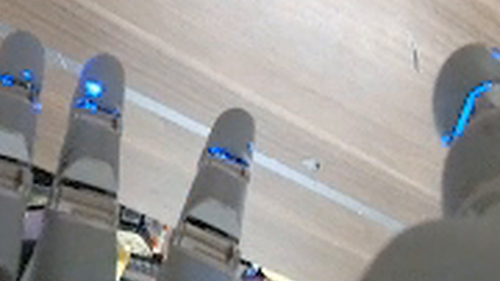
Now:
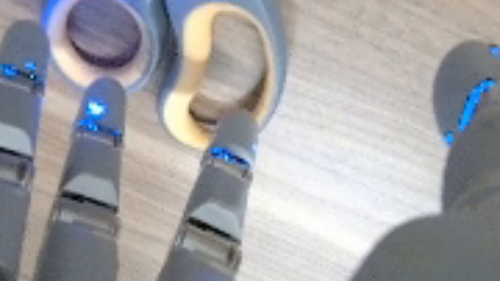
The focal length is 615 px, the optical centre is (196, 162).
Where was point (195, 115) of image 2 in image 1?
out of view
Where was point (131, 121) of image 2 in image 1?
out of view
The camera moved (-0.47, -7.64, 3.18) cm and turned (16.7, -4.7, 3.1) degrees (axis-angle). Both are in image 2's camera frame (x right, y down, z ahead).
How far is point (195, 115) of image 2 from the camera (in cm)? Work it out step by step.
Match in image 1: out of view, so can't triangulate
Depth ≈ 23.9 cm
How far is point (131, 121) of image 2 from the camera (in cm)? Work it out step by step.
Match in image 1: out of view, so can't triangulate
Depth ≈ 25.6 cm
